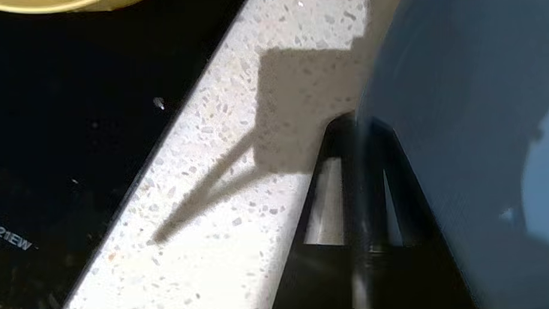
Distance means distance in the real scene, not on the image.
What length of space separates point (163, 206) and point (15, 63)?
90 millimetres

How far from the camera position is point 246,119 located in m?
0.187

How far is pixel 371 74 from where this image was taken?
170 millimetres

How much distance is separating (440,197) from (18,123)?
0.635 ft

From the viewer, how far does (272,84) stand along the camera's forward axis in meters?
0.184

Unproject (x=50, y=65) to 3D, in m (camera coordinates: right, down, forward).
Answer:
(-0.099, -0.040, 0.183)

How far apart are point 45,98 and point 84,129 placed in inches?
0.84

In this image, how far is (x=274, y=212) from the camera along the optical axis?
19.2 centimetres

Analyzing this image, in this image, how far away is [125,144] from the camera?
0.615 feet

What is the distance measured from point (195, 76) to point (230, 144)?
35mm

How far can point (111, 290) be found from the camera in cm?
20.1

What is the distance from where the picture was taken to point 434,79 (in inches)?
6.45

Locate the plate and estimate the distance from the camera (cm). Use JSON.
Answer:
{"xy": [532, 135], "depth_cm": 16.8}

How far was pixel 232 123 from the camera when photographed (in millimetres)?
187

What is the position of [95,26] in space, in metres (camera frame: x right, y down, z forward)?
(-0.078, -0.056, 0.178)
